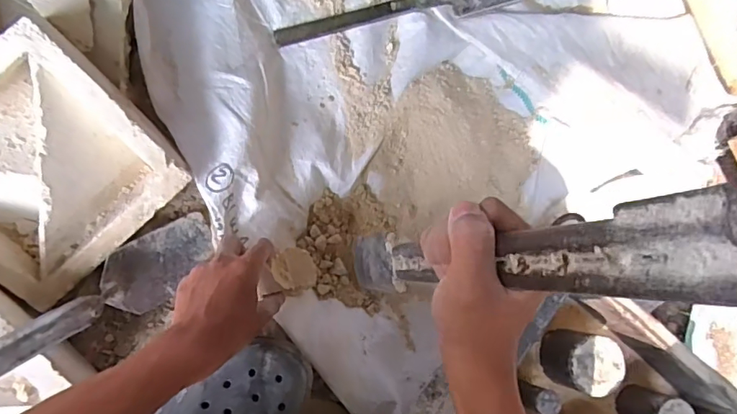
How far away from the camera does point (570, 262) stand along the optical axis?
0.735ft

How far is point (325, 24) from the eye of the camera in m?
0.630

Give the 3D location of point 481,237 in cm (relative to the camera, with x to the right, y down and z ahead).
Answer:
(5.8, 1.6, 26.8)

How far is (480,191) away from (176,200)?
0.347m

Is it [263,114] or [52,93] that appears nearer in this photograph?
[52,93]

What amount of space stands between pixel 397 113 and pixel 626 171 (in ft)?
0.995

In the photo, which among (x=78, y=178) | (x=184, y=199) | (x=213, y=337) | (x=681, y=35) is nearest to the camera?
(x=213, y=337)

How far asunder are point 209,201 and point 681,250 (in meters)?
0.439

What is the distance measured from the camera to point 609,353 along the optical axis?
0.512m

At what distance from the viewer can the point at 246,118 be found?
555 mm

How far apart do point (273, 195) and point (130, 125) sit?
0.163 meters

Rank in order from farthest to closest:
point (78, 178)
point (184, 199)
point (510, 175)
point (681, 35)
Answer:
point (681, 35) → point (510, 175) → point (184, 199) → point (78, 178)

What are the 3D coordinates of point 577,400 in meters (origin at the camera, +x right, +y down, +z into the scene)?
(0.221, 0.206, 0.560)

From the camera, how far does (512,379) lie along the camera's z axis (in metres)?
0.305

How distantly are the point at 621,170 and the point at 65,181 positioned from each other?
0.637 meters

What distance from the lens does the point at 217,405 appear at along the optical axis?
454mm

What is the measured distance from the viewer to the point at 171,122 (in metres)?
0.559

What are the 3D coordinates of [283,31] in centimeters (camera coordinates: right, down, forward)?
(-10.4, -21.3, 61.9)

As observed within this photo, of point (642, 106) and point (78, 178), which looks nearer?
point (78, 178)

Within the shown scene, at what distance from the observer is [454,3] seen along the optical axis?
2.120 ft

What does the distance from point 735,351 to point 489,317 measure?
0.557m

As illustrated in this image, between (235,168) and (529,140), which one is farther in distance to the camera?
(529,140)

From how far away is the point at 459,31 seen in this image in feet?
2.129
